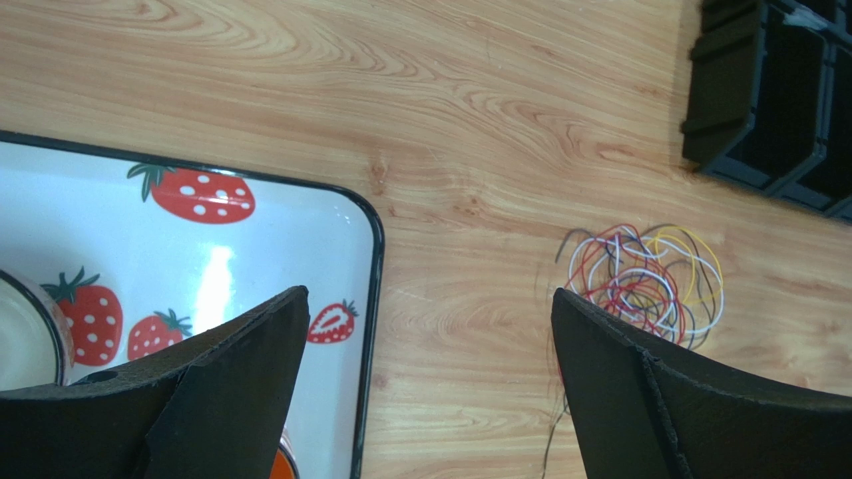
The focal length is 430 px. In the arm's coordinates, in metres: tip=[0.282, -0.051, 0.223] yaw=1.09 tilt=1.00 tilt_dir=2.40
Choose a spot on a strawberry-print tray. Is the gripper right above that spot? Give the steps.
Strawberry-print tray: at (158, 240)
Spot straight below the gripper: (333, 283)
Offset right in the image ≈ -0.123 m
Offset up in the image ≈ 0.030 m
Image right, in the arm's axes = (cos(yaw), sin(yaw)) = (cos(1.09), sin(1.09)) = (0.462, 0.887)
Image up, in the arm's axes = (-sin(yaw), cos(yaw)) = (-0.887, 0.462)
Move = offset right × image right + offset up × image up = -0.123 × (0.462, 0.887) + 0.030 × (-0.887, 0.462) = (-0.083, -0.095) m
Target = tip + move = (0.282, -0.051) + (-0.083, -0.095) = (0.199, -0.146) m
Distance to move = √((-0.083)² + (-0.095)²) = 0.126 m
Lined up (within 0.02 m)? 0.126 ≥ 0.02, so no
